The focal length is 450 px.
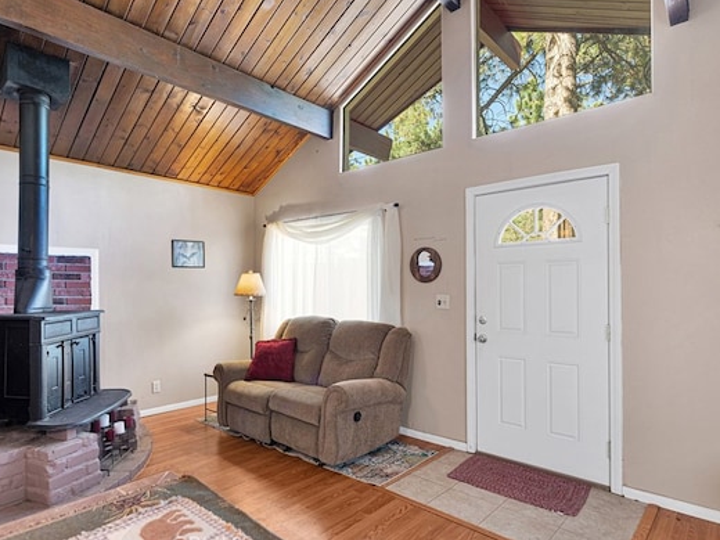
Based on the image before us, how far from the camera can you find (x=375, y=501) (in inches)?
103

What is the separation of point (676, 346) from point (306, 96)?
338cm

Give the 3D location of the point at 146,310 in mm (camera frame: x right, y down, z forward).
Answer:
(-2070, 393, 4230)

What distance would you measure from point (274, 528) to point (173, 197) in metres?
3.33

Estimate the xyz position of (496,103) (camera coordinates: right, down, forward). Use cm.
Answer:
(101, -125, 341)

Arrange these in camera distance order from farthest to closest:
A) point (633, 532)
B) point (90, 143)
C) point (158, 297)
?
point (158, 297) → point (90, 143) → point (633, 532)

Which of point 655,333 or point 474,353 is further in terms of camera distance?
point 474,353

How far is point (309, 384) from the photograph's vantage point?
3772 millimetres

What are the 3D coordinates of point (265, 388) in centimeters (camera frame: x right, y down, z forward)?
(-74, 92, 347)

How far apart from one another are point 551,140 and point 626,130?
42 cm

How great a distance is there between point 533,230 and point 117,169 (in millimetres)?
3613

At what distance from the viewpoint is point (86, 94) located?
326 cm

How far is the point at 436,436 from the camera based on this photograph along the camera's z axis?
140 inches

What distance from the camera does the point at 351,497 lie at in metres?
2.66

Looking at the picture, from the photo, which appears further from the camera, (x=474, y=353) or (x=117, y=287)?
(x=117, y=287)

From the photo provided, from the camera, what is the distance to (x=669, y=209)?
2.65m

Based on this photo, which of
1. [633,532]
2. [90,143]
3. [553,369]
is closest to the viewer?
[633,532]

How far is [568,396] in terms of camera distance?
2.98 m

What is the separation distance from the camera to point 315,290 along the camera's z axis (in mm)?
4520

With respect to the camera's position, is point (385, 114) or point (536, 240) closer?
point (536, 240)

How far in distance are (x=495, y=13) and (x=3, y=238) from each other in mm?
4192

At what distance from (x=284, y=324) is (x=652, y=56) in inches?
133

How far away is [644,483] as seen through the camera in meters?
2.70
